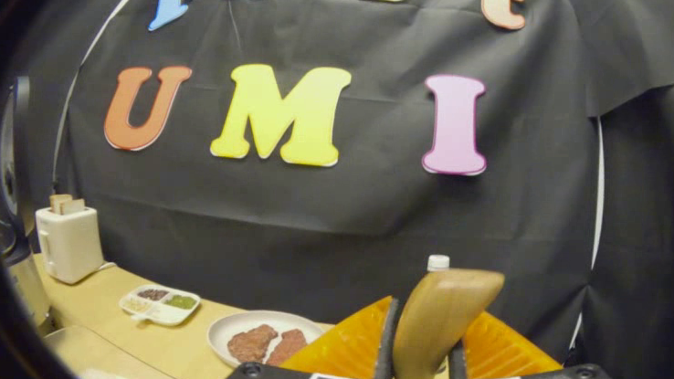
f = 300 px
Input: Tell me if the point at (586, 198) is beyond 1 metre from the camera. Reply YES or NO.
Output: NO
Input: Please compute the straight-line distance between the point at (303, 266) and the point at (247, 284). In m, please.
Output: 0.169
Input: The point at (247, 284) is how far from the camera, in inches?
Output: 27.7
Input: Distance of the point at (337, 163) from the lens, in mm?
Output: 719
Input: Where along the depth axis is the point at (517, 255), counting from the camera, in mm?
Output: 626
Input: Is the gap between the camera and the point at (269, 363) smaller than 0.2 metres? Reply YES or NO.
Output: NO
